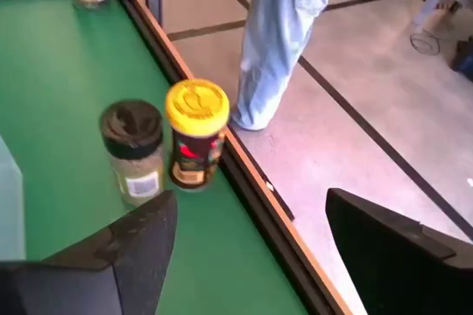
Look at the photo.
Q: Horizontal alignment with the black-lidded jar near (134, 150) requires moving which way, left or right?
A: left
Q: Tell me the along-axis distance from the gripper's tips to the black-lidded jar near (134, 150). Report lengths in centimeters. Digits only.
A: 9.8
